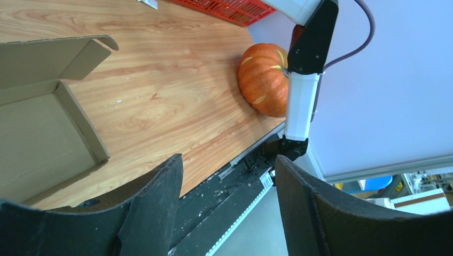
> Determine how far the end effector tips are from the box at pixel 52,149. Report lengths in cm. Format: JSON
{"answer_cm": 30.6}
